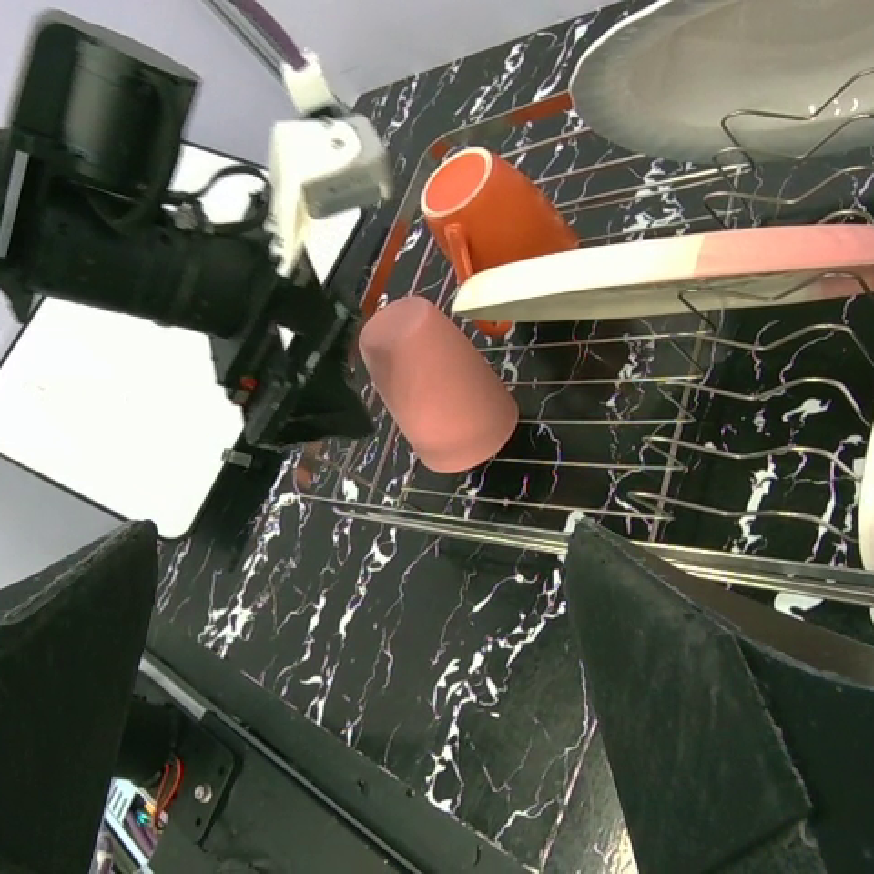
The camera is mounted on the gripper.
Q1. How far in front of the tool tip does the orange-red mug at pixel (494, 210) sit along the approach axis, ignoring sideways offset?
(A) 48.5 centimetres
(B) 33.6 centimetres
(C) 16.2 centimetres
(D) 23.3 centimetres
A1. B

